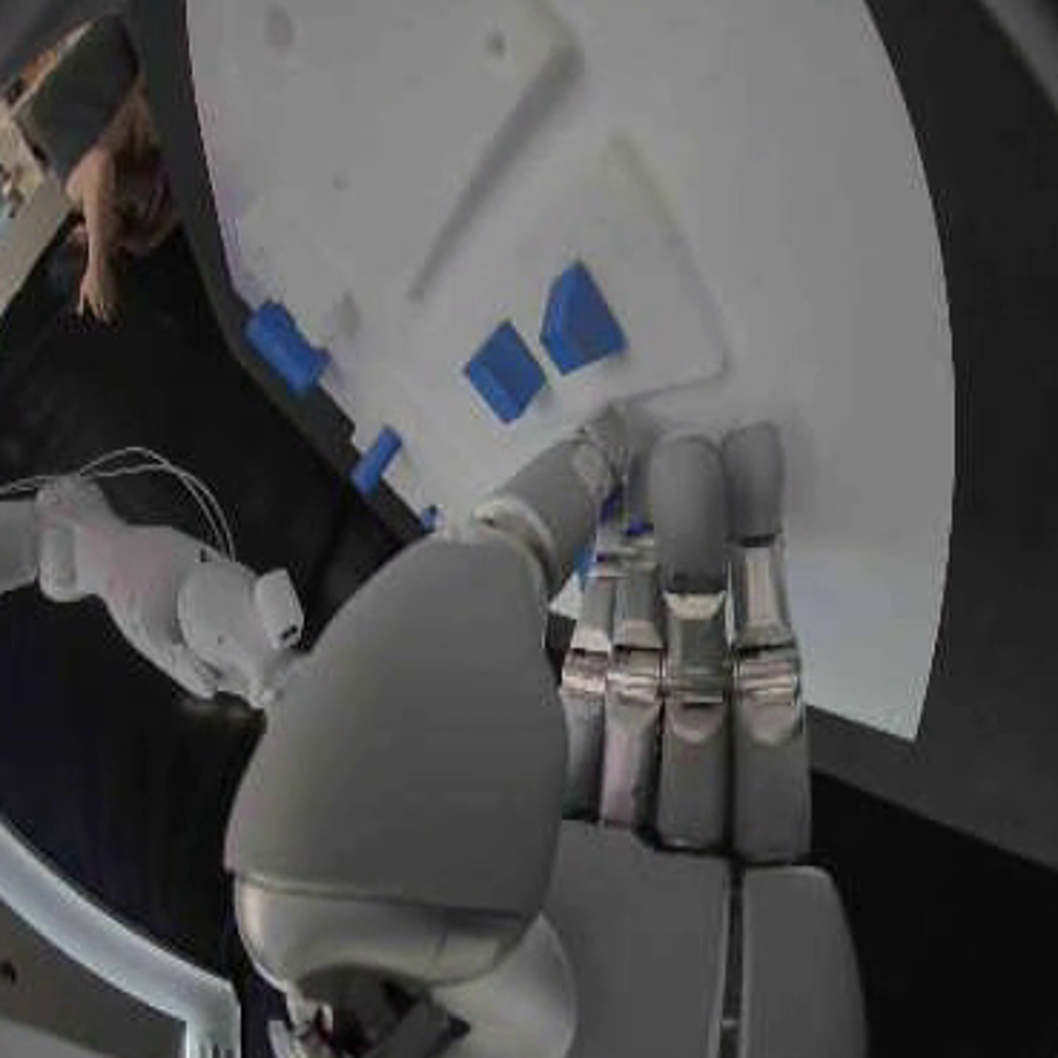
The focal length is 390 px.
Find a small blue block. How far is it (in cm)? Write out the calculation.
Pixel: (580, 331)
Edge pixels: (554, 285), (595, 360)
Size in the image = √((595 - 554)² + (360 - 285)²) = 85 px
Physical size ≈ 1.8 cm
Depth = focal length · physical size / size in the image = 390 · 1.8 / 85 = 8.3 cm
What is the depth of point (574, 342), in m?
0.081
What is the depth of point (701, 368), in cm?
8.1
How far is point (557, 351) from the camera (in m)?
0.084
